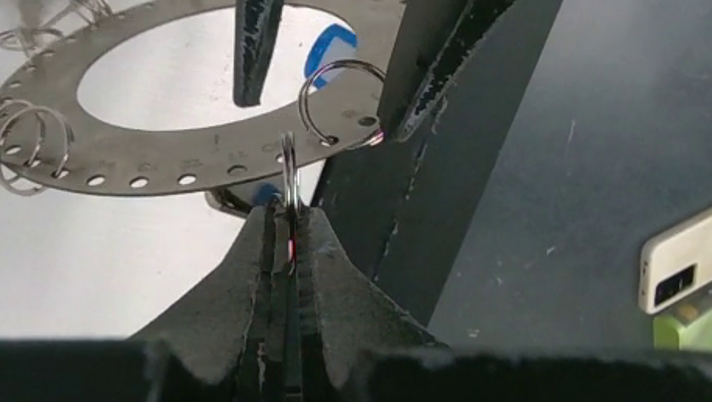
<question>Compared with the spot at pixel (105, 63), is the spot at pixel (482, 22) closer to the camera? Answer yes or no.</question>
<answer>yes</answer>
<question>Compared with the spot at pixel (636, 84), is the spot at pixel (161, 183) closer to the camera? Answer yes or no.</question>
<answer>yes</answer>
<question>Compared with the spot at pixel (664, 5), is the spot at pixel (267, 298) closer to the camera? Answer yes or no.</question>
<answer>yes</answer>
<question>I'm checking: the spot at pixel (701, 371) further than 3 inches from the camera? Answer yes or no.</question>
<answer>no</answer>
